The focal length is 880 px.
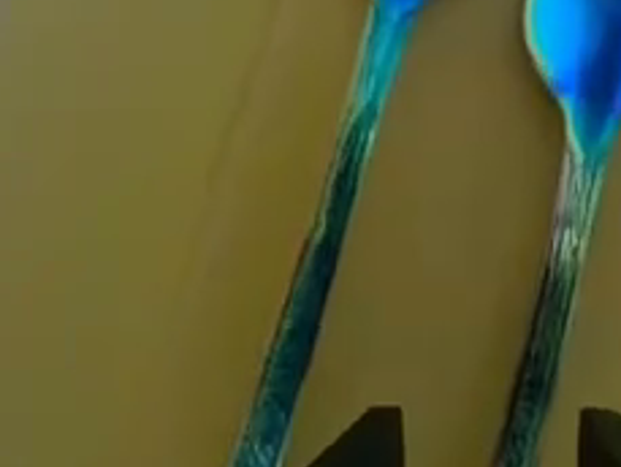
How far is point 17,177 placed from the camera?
13.9 centimetres

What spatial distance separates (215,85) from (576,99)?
0.179ft

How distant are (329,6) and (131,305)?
0.055 meters

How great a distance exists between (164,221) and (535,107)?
0.060 m

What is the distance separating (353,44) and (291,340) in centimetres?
4.6

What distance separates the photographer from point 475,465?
13.6 cm

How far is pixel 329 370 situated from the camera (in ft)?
0.452

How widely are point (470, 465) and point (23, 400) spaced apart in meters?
0.071

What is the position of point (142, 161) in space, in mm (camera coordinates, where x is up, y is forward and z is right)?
(11, 139, -25)

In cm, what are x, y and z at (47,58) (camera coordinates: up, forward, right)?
(2.6, 13.8, -3.8)

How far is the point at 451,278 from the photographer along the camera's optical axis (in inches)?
5.36

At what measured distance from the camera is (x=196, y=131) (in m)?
0.138

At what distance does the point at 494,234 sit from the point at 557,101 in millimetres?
23

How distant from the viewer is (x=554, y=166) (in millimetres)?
135

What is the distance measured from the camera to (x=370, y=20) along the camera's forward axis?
135 mm

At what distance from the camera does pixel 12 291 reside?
0.461 ft

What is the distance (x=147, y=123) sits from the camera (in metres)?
0.139

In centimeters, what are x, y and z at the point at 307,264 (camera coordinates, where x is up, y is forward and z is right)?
(-0.5, 13.7, 0.0)
